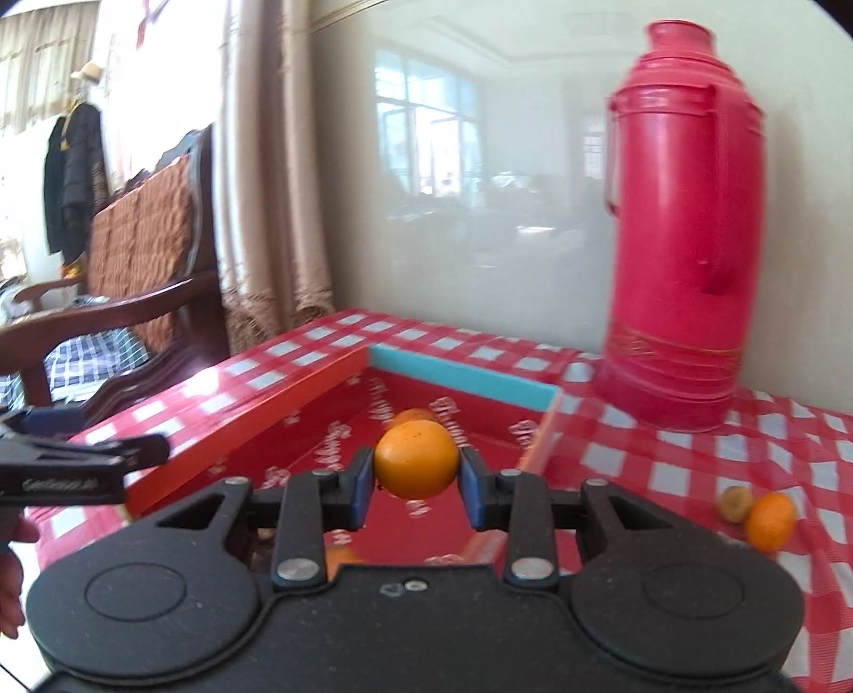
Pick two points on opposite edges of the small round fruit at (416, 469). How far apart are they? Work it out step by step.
True size ~ 2.7 cm
Edges: (416, 420), (416, 499)
Size in the image = 499 - 420 = 79 px
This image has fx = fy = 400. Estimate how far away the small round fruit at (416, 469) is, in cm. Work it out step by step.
Distance = focal length * true size / size in the image = 400 * 2.7 / 79 = 13.7 cm
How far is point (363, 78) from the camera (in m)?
0.52
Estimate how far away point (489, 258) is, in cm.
52.3
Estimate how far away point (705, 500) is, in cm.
21.4
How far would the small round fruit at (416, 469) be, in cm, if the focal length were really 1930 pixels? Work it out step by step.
Distance = focal length * true size / size in the image = 1930 * 2.7 / 79 = 66.0 cm
